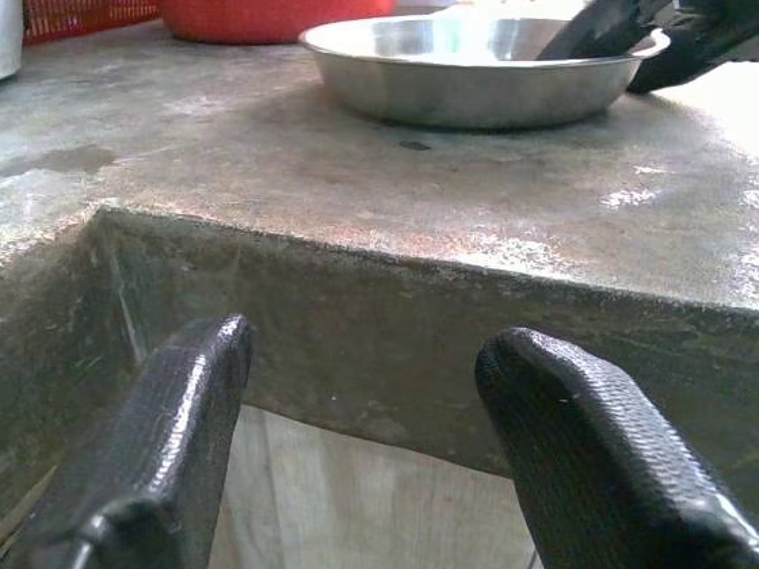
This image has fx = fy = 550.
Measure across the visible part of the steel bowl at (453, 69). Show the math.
True size ≈ 13.5 cm
Opposite edges: (316, 62), (630, 80)
Apparent size = sqrt((630 - 316)^2 + (80 - 62)^2) = 315 px
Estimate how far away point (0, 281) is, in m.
0.152
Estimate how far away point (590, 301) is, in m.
0.135
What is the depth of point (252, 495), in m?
0.277
